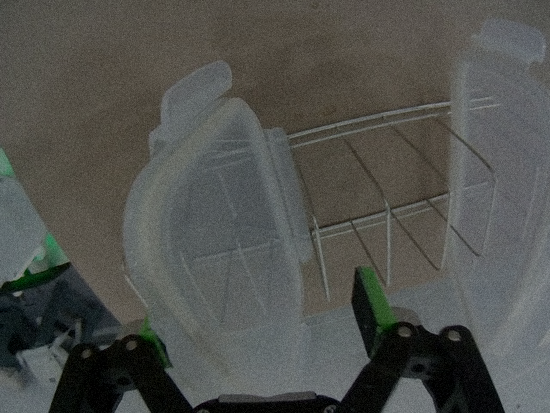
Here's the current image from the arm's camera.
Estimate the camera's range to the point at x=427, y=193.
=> 260 mm
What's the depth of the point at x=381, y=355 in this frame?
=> 84 mm
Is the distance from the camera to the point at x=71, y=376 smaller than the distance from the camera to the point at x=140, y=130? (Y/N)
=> Y
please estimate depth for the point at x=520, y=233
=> 290 mm
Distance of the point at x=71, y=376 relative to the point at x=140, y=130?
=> 190 mm
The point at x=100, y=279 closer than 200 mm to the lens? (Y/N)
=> N
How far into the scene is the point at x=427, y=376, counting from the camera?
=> 90 mm
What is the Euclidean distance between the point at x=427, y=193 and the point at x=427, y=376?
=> 203 mm
